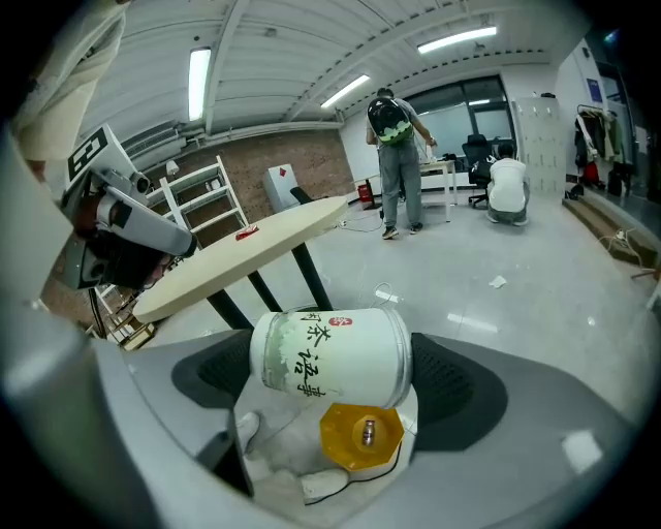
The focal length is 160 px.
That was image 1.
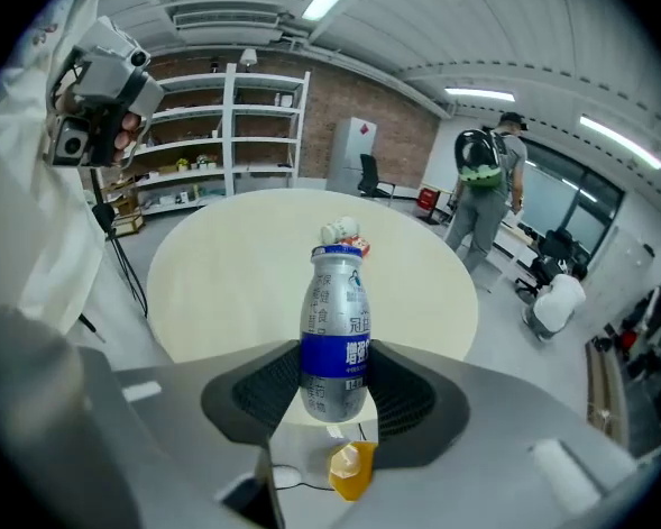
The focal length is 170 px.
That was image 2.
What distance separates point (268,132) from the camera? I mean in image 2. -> 2.31 m
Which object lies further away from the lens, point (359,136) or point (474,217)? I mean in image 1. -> point (359,136)
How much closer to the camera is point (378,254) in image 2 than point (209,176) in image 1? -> 1.88 m
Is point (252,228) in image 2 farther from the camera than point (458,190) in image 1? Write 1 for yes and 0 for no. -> 0
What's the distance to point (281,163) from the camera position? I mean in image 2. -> 2.72 m
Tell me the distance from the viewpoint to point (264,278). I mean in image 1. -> 2.06 m
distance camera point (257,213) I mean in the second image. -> 0.57 m
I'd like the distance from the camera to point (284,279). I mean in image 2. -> 0.34 m
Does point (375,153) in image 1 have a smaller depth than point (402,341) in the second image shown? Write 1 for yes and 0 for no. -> 0
